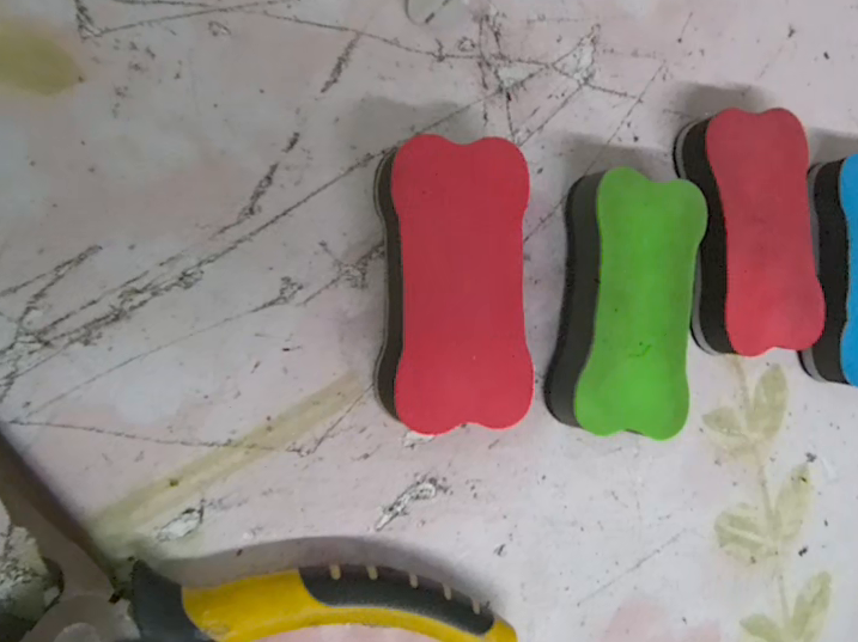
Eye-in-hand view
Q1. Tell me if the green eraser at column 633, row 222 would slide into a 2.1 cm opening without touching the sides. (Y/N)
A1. N.

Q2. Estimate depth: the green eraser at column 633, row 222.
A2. ~0.23 m.

